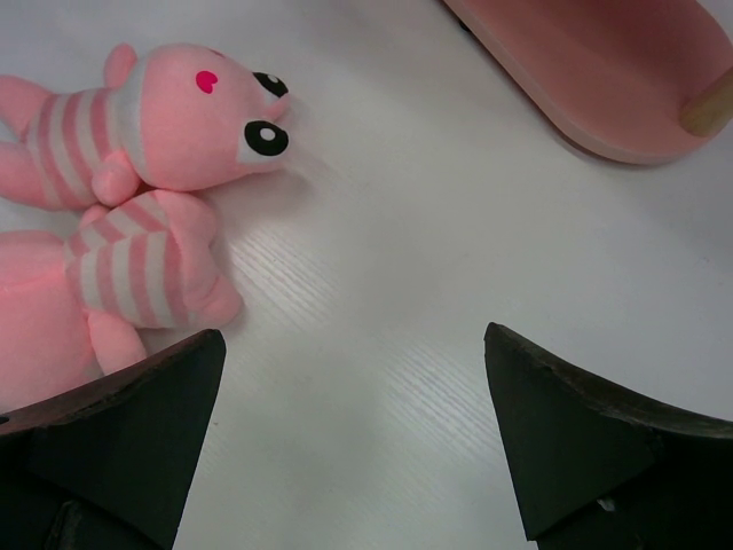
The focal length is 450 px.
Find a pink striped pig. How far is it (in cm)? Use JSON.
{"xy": [181, 117], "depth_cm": 27.4}
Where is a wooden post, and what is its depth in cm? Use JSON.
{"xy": [706, 115], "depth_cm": 33.8}
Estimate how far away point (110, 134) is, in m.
0.290
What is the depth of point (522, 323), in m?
0.339
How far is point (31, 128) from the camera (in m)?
0.296
